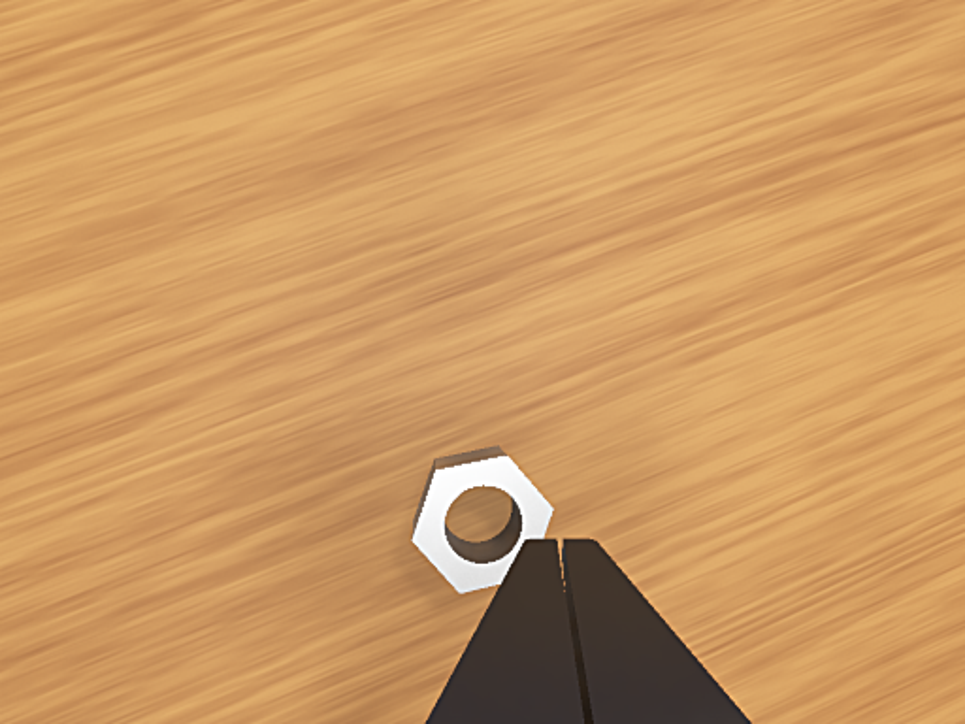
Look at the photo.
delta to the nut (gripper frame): left by 1.6 centimetres, down by 6.9 centimetres and forward by 6.1 centimetres
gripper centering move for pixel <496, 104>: left by 1.2 centimetres and up by 5.7 centimetres
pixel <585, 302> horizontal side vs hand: right
